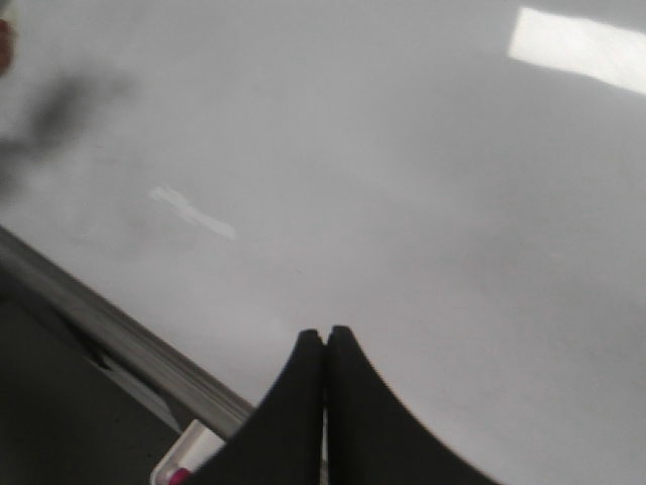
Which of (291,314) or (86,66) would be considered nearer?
(291,314)

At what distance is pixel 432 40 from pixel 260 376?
167 millimetres

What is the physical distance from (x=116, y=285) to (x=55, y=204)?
0.064 meters

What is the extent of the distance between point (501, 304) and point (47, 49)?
28.4cm

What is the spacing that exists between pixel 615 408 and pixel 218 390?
161 mm

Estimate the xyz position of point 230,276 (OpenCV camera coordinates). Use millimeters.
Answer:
(-47, 22, 243)

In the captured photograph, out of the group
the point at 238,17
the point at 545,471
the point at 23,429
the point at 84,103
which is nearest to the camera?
the point at 545,471

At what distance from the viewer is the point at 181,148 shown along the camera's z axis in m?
0.253

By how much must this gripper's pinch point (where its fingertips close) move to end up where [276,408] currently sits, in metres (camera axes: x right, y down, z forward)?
(-0.009, -0.003, -0.038)

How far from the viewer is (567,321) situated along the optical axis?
18.4 centimetres

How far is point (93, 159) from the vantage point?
0.273 metres

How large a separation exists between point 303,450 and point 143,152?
8.90 inches

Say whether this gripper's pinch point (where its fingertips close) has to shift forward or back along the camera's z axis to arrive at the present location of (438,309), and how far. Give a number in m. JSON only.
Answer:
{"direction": "forward", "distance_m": 0.085}

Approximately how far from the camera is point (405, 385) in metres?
0.204

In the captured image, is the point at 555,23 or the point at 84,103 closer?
the point at 555,23

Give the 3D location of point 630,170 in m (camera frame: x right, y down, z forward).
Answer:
(0.110, -0.022, 0.181)

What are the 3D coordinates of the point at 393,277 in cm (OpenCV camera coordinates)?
(2.8, 1.9, 21.2)

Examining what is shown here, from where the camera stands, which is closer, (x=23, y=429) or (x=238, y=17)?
(x=238, y=17)

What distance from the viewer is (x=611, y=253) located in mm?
181

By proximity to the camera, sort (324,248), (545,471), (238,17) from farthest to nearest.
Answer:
1. (238,17)
2. (324,248)
3. (545,471)

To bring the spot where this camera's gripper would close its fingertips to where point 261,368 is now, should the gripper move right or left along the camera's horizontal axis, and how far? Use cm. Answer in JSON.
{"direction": "left", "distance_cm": 3.1}

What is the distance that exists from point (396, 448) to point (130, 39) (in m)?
0.266

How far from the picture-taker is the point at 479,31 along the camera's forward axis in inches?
8.12

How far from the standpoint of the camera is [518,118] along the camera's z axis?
0.646ft

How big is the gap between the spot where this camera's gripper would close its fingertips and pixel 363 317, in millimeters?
99

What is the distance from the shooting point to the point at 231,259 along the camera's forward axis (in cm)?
24.2

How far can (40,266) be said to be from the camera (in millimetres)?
274
